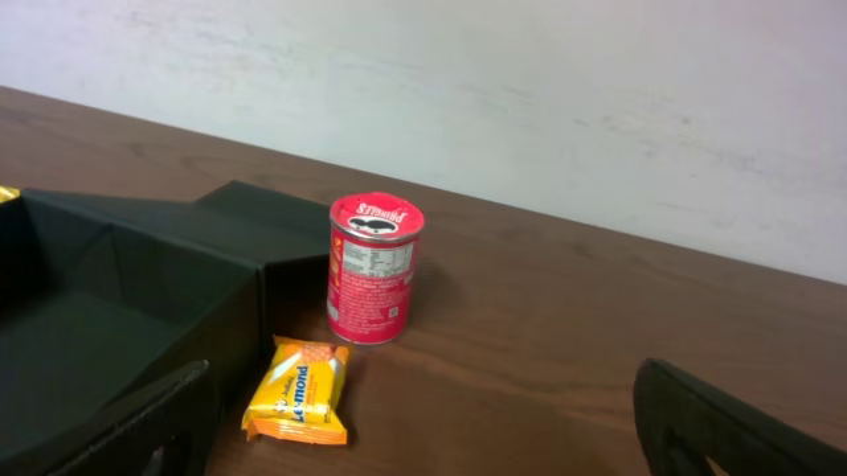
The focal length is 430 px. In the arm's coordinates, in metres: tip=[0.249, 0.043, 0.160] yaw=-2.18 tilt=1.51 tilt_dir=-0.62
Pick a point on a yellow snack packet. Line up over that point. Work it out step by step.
Yellow snack packet: pixel (289, 414)
Where the gripper would land: below the picture
Gap right in the picture ≈ -0.060 m
Gap up in the picture ≈ 0.104 m
Picture right, in the arm's axes = (cos(yaw), sin(yaw)) = (cos(-2.18), sin(-2.18)) = (-0.572, -0.820)
Picture up, in the arm's axes = (-sin(yaw), cos(yaw)) = (0.820, -0.572)
Move = gap right * picture right + gap up * picture up = -0.060 * (-0.572, -0.820) + 0.104 * (0.820, -0.572) = (0.120, -0.010) m
New position = tip + move = (0.249, 0.043) + (0.120, -0.010) = (0.369, 0.033) m
Distance to move = sqrt(0.120^2 + (-0.010)^2) = 0.120 m
Lined up before the move (within 0.02 m)? 0.120 >= 0.02, so no
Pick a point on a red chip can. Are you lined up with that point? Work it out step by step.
Red chip can: pixel (377, 222)
Where the gripper would land: below the picture
Gap right in the picture ≈ -0.024 m
Gap up in the picture ≈ 0.214 m
Picture right, in the arm's axes = (cos(yaw), sin(yaw)) = (cos(-2.18), sin(-2.18)) = (-0.572, -0.820)
Picture up, in the arm's axes = (-sin(yaw), cos(yaw)) = (0.820, -0.572)
Move = gap right * picture right + gap up * picture up = -0.024 * (-0.572, -0.820) + 0.214 * (0.820, -0.572) = (0.189, -0.103) m
New position = tip + move = (0.249, 0.043) + (0.189, -0.103) = (0.438, -0.060) m
Distance to move = sqrt(0.189^2 + (-0.103)^2) = 0.215 m
Lined up (within 0.02 m)? 0.215 >= 0.02, so no
